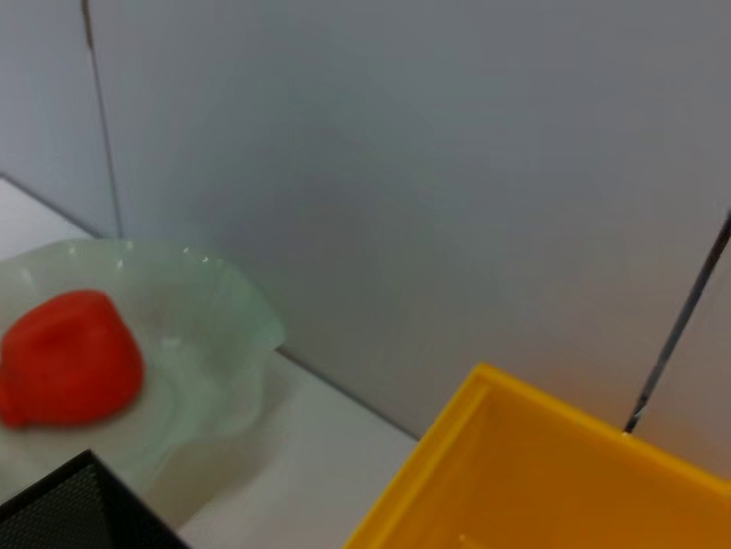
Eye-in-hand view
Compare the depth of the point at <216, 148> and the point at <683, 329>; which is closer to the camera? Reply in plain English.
The point at <683, 329> is closer to the camera.

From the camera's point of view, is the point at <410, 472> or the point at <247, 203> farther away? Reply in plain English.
The farther one is the point at <247, 203>.

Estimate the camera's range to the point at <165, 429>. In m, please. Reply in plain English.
That's 0.428 meters.

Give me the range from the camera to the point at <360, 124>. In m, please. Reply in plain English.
Approximately 0.358 meters.

